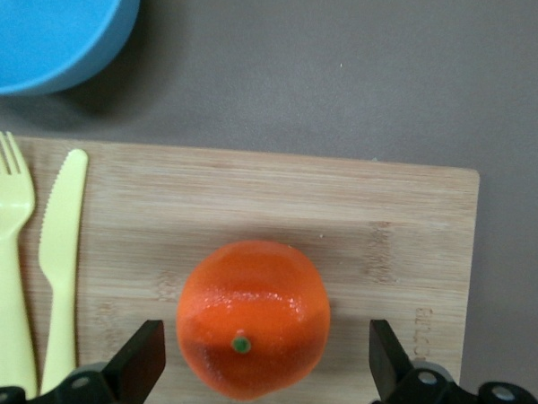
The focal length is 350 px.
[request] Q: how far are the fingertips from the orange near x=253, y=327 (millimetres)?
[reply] Looks like 20 millimetres.
